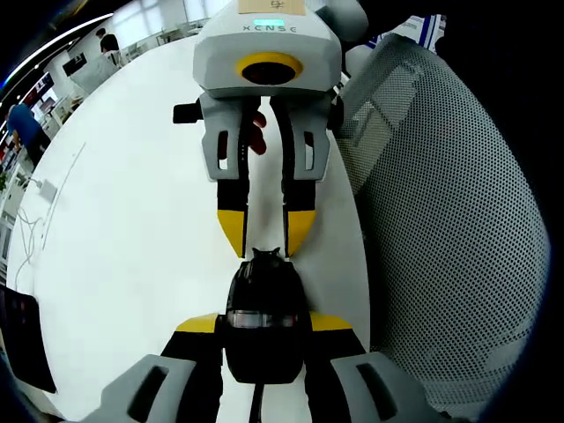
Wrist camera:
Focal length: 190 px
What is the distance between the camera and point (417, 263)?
14.4 centimetres.
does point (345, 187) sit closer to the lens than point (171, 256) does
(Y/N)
N.
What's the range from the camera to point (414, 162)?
15.6 centimetres.
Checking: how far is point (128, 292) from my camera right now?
15.8 centimetres.
